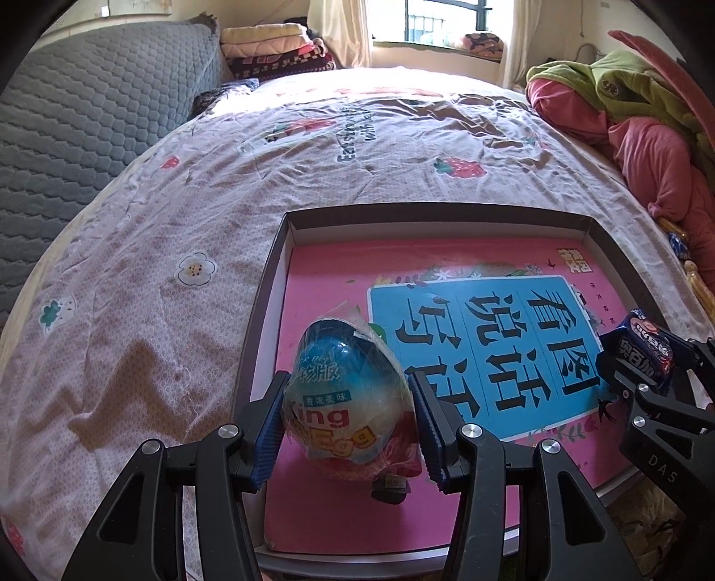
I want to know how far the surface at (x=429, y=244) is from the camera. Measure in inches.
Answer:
8.2 inches.
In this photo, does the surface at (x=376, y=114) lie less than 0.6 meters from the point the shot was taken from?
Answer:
Yes.
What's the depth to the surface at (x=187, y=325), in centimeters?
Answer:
17.0 centimeters.
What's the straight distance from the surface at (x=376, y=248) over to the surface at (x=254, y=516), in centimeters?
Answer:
19.3 centimeters.
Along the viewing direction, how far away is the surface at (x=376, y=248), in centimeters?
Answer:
20.9 centimeters.
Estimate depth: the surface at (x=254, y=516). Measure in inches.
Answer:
3.7 inches.
